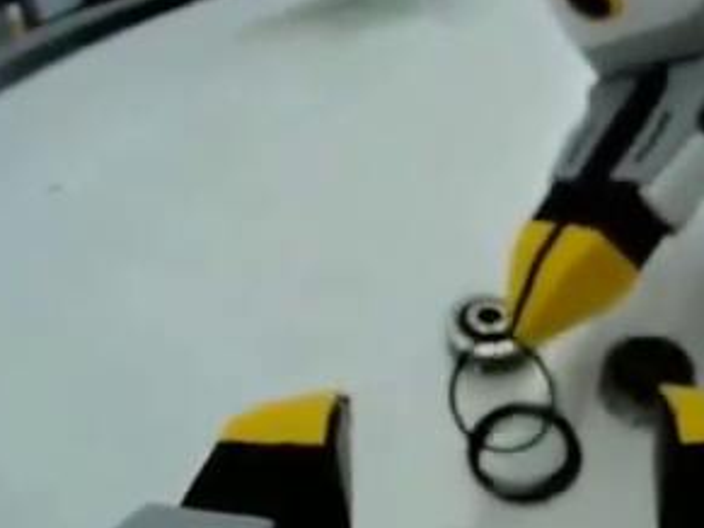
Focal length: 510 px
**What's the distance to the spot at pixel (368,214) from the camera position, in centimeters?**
34.8 centimeters from the camera.

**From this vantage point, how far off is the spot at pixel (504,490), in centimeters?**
18.6 centimeters or so.

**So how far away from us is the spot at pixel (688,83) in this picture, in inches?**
About 6.1 inches.

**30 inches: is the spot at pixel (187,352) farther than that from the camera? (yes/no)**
No.

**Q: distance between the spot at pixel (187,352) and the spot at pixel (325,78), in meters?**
My estimate is 0.386 meters.

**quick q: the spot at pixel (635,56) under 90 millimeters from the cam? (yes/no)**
No.

